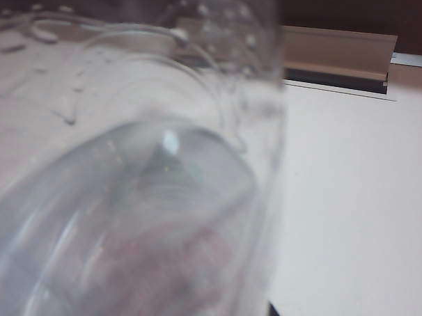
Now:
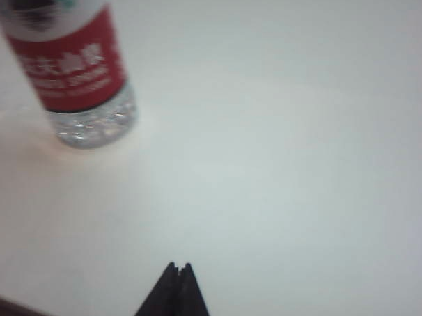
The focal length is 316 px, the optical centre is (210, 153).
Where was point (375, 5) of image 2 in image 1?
out of view
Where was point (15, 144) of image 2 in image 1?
out of view
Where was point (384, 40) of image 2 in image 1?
out of view
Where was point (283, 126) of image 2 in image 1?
out of view
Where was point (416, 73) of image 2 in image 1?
out of view
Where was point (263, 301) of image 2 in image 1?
out of view
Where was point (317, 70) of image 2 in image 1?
out of view
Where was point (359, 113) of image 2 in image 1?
out of view
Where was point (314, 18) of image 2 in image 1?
out of view
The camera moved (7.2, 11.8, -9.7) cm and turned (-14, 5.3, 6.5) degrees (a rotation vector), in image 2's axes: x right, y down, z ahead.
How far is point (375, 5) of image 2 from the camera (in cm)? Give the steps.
Same point in image 1: out of view, so can't triangulate
Estimated depth ≈ 36.4 cm
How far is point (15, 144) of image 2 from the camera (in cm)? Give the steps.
Same point in image 1: out of view, so can't triangulate
Estimated depth ≈ 24.0 cm
